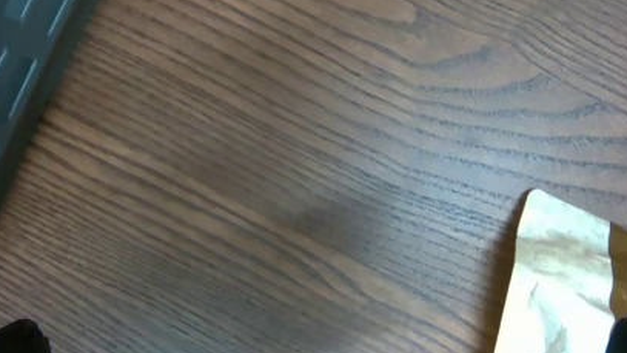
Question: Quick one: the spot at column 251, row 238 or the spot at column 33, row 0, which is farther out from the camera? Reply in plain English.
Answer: From the camera's viewpoint, the farther of the spot at column 33, row 0 and the spot at column 251, row 238 is the spot at column 251, row 238.

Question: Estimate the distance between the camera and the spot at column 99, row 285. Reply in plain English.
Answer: From where the picture was taken, the spot at column 99, row 285 is about 24.2 cm away.

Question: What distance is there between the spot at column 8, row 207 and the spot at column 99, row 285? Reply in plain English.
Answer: The vector from the spot at column 8, row 207 to the spot at column 99, row 285 has a length of 5.8 cm.

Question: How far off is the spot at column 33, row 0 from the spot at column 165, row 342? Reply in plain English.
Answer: The Euclidean distance from the spot at column 165, row 342 to the spot at column 33, row 0 measures 16.0 cm.

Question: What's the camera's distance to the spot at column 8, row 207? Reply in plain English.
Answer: From the viewpoint of this photo, the spot at column 8, row 207 is 24.2 cm away.

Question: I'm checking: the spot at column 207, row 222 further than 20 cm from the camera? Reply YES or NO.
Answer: YES

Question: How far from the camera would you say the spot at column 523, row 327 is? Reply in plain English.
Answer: The spot at column 523, row 327 is at a depth of 22.1 cm.

